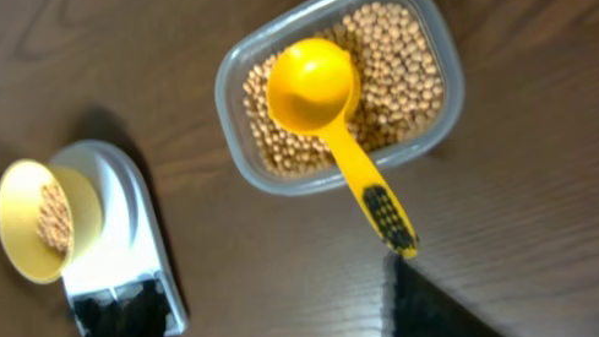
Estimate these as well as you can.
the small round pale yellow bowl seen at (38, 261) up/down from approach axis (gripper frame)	down 194 mm
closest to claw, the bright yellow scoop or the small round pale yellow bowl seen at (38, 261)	the bright yellow scoop
